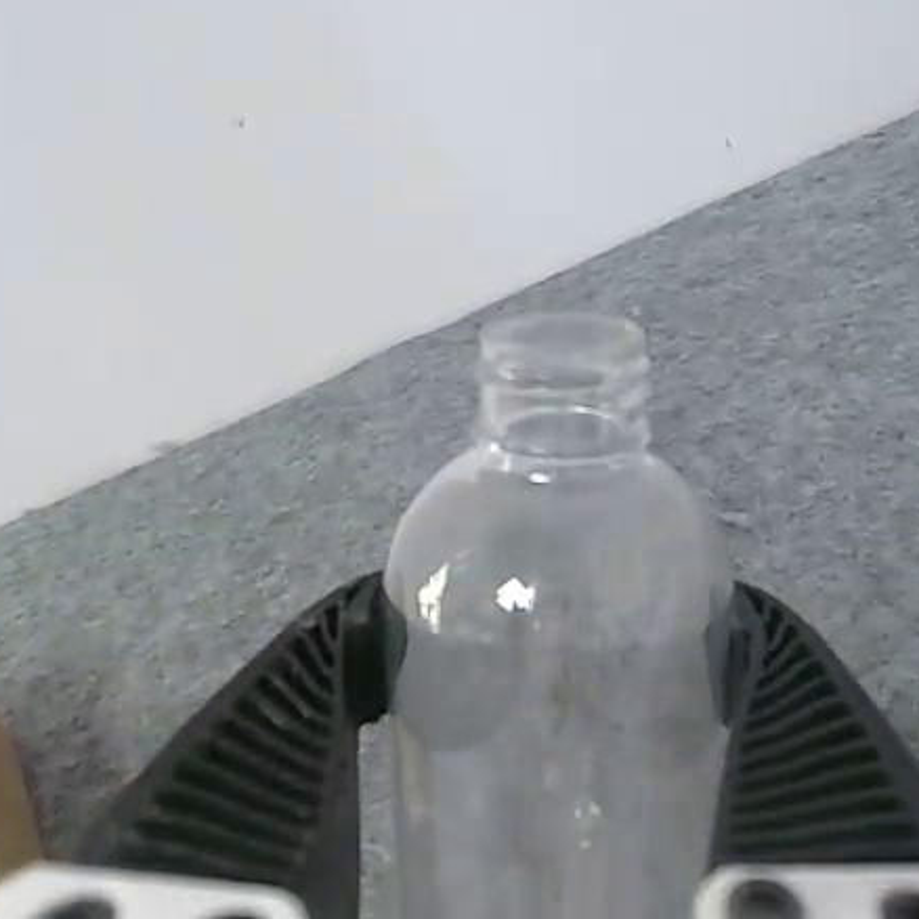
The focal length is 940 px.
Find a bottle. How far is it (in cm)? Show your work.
Pixel: (557, 578)
Edge pixels: (395, 616), (722, 616)
Apparent size = 722 - 395 = 327 px
True size ≈ 4.2 cm
Distance = focal length * true size / apparent size = 940 * 4.2 / 327 = 12.1 cm
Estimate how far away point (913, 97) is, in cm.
55.5
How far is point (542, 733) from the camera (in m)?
0.119
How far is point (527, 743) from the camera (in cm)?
12.0
